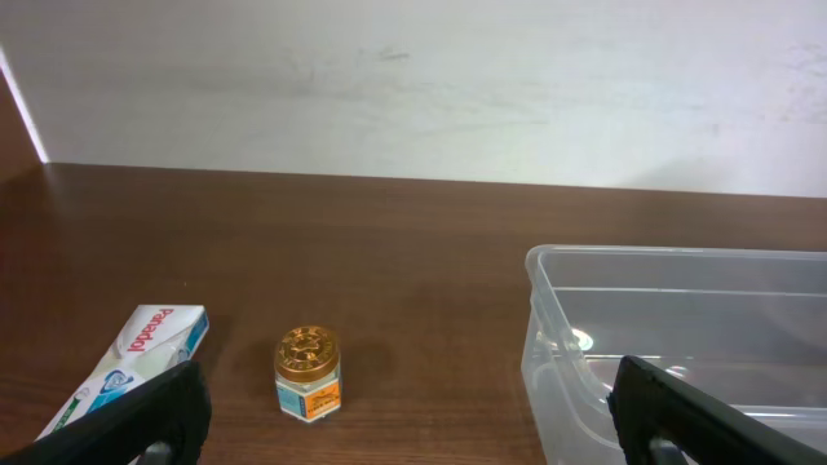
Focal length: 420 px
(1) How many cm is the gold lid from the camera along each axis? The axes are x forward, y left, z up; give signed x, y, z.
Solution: (26.2, 6.8, -7.1)
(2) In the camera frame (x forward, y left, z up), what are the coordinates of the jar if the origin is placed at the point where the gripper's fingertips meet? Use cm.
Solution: (15.5, 6.4, -5.1)
